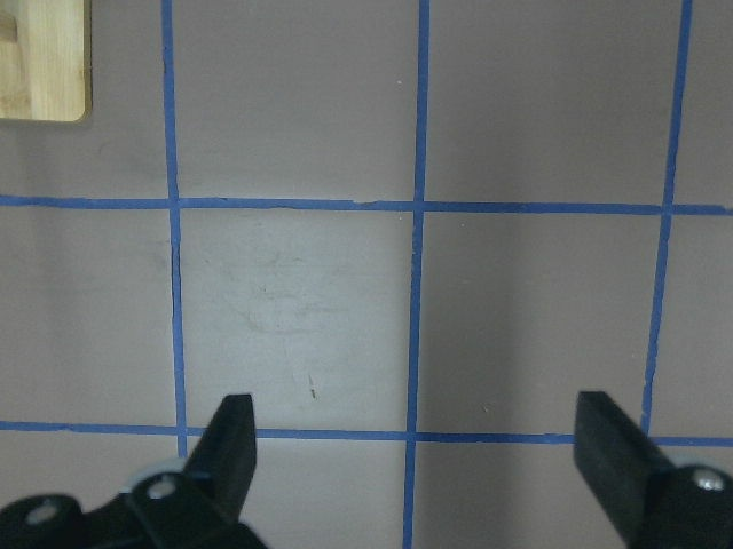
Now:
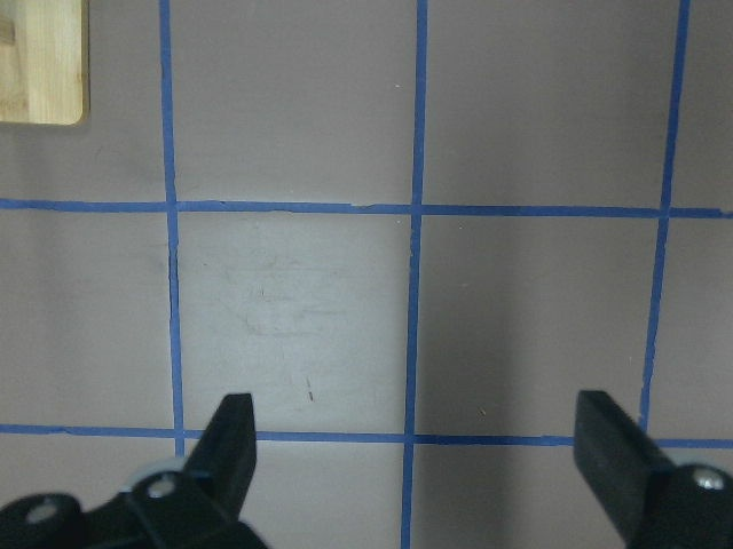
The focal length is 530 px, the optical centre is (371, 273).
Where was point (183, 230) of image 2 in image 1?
[185, 227]
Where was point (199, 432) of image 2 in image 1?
[201, 430]
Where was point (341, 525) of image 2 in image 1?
[343, 523]
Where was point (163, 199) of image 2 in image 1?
[165, 196]
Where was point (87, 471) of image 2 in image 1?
[89, 468]
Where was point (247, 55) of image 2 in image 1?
[250, 52]
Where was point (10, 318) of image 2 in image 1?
[13, 315]
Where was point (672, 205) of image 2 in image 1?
[675, 202]
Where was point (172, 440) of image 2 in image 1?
[174, 438]
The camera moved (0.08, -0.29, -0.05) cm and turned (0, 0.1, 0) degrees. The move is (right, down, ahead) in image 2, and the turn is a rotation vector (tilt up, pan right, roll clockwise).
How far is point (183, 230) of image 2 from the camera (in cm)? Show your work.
Match in image 1: (185, 227)
Lens distortion: small
Corrected for the turn = (185, 227) rotated by (0, -0.1, 0) degrees = (184, 227)
Disparity in y = 227 − 230 = -3 px, too small to triangulate
Depth by eye ≈ 51.2 cm
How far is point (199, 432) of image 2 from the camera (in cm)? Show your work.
Match in image 1: (201, 430)
Lens distortion: small
Corrected for the turn = (201, 430) rotated by (0, -0.1, 0) degrees = (200, 430)
Disparity in y = 430 − 432 = -2 px, too small to triangulate
Depth by eye ≈ 52.7 cm
